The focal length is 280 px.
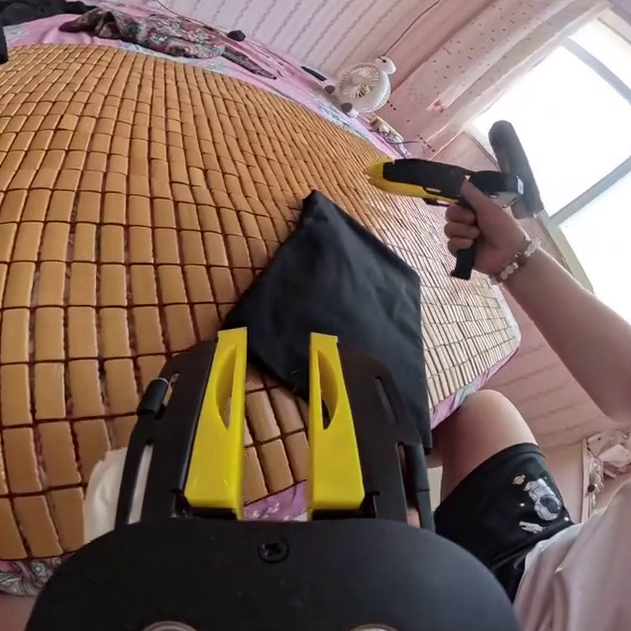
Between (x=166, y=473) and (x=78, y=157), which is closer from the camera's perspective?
(x=166, y=473)

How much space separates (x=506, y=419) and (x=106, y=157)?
75.2 centimetres

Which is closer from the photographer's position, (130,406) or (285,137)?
(130,406)

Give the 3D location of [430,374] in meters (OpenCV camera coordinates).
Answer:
(0.182, 0.091, 0.414)

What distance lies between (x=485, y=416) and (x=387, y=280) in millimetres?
337

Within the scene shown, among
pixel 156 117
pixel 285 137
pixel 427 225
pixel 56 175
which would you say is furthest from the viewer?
pixel 427 225

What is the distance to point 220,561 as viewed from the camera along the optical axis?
3.9 cm

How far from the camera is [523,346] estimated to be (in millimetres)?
1490

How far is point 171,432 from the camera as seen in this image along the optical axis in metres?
0.068

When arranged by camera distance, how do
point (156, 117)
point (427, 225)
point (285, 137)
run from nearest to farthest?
point (156, 117)
point (285, 137)
point (427, 225)

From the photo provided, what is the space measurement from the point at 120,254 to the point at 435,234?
86.0 cm

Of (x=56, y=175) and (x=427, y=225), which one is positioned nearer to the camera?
(x=56, y=175)

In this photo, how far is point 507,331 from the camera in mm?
905

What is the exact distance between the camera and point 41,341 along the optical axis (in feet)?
0.421

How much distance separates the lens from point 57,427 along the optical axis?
115 millimetres

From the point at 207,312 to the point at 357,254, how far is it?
25.4 centimetres

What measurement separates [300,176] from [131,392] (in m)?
0.442

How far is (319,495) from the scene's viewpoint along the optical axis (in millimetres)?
59

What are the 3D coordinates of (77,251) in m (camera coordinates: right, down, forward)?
(-0.192, -0.056, 0.171)

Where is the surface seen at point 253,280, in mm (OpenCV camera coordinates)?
(-62, -35, 275)

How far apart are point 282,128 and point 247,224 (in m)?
0.393

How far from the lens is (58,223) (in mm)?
166

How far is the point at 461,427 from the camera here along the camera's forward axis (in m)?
0.484
